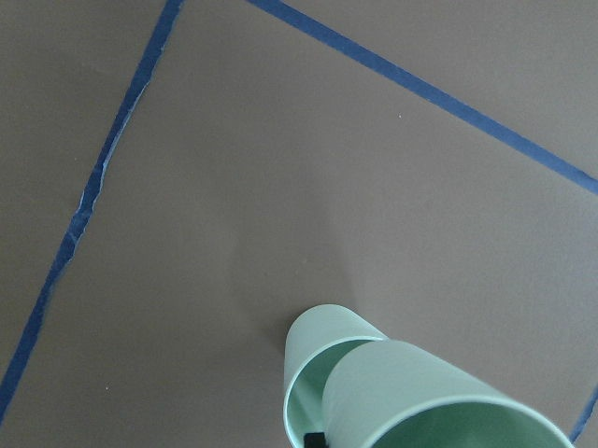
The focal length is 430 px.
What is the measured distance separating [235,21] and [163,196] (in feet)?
0.381

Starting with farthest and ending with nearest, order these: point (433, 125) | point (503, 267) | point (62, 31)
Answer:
point (503, 267)
point (433, 125)
point (62, 31)

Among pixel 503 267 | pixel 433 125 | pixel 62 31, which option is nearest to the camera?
pixel 62 31

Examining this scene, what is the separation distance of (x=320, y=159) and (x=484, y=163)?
0.114 m

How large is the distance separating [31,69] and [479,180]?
29.1 centimetres

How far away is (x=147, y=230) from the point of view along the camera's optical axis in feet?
0.899

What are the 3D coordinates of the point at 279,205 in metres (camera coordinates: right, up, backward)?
(-0.013, 0.013, -0.283)

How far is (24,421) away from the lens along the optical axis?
280 mm

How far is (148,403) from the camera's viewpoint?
0.950ft

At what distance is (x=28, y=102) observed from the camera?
25.4 cm

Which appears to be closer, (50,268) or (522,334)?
(50,268)

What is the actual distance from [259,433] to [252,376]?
4.3cm

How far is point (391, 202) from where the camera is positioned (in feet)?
0.959

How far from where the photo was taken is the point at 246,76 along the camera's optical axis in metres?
0.268

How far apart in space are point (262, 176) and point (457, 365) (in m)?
0.197

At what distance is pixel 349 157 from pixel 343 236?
0.053 m

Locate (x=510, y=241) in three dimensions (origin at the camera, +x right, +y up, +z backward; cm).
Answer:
(15.0, -1.1, -30.8)

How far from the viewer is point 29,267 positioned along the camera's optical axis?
267mm

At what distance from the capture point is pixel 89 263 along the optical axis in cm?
27.2

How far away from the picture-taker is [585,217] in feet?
1.029

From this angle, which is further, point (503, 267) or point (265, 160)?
point (503, 267)

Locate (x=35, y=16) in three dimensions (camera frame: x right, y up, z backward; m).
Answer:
(-0.151, 0.121, -0.248)

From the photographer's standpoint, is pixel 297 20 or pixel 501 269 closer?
pixel 297 20
